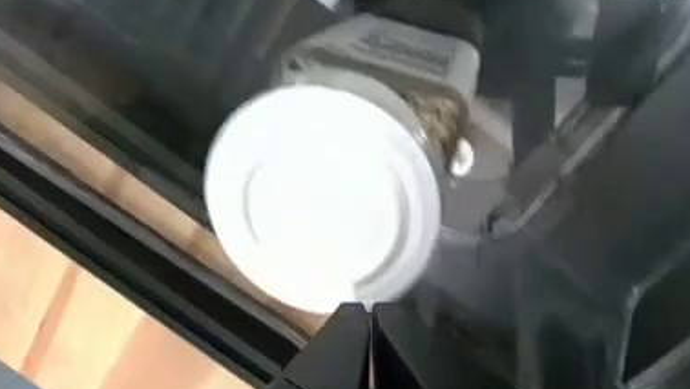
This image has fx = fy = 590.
The spot at pixel (219,88) sits twenty-two centimetres from the camera.
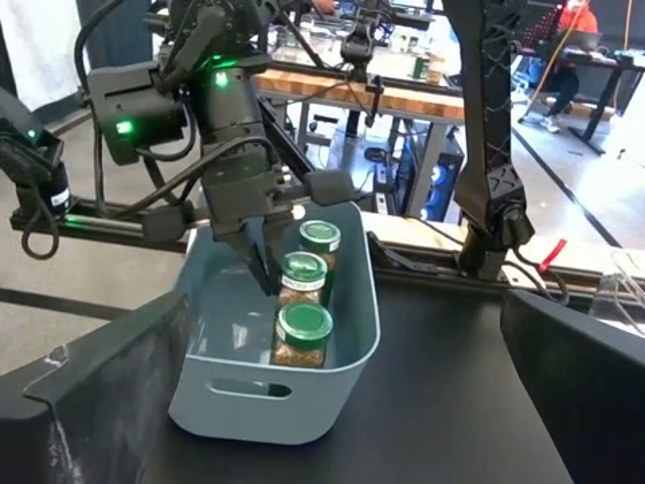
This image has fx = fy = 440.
The spot at pixel (425,195) sits one hundred sixty-seven centimetres from the camera.
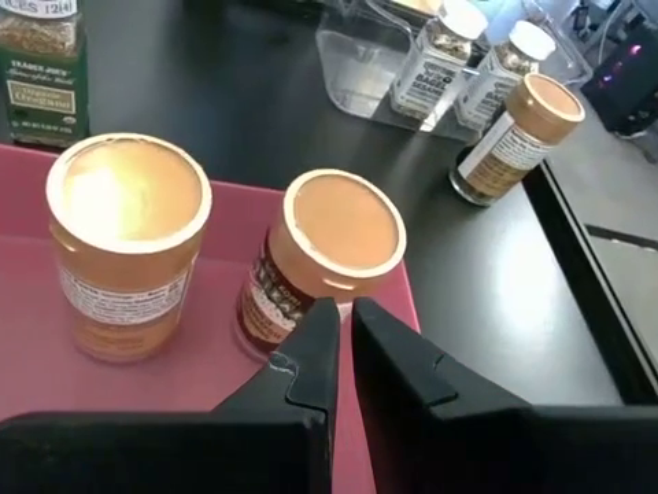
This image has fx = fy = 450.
The spot at pixel (87,390) sits twenty-two centimetres from the camera.
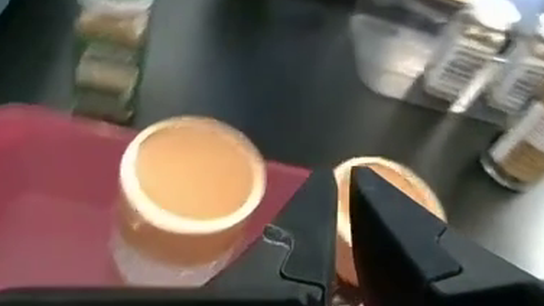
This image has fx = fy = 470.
The spot at pixel (247,243) sits thirty-one centimetres from the camera.
